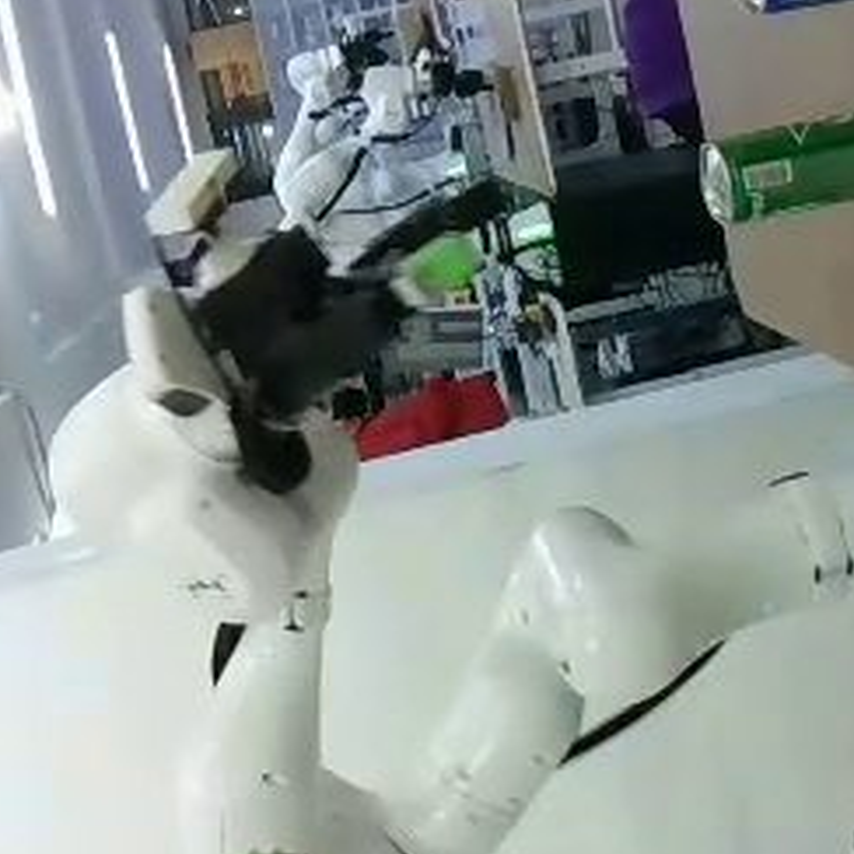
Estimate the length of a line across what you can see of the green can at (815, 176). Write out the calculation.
Actual size ≈ 5.0 cm
Opposite edges: (805, 124), (822, 206)
Size in pixels = sqrt((822 - 805)^2 + (206 - 124)^2) = 84 px
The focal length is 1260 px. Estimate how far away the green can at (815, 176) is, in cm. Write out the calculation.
Depth = focal length * actual size / size in pixels = 1260 * 5.0 / 84 = 75.0 cm
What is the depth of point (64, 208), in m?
5.35
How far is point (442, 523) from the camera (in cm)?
203.1
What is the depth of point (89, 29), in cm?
620.6
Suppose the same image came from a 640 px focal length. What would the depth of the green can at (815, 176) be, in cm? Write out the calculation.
Depth = focal length * actual size / size in pixels = 640 * 5.0 / 84 = 38.1 cm
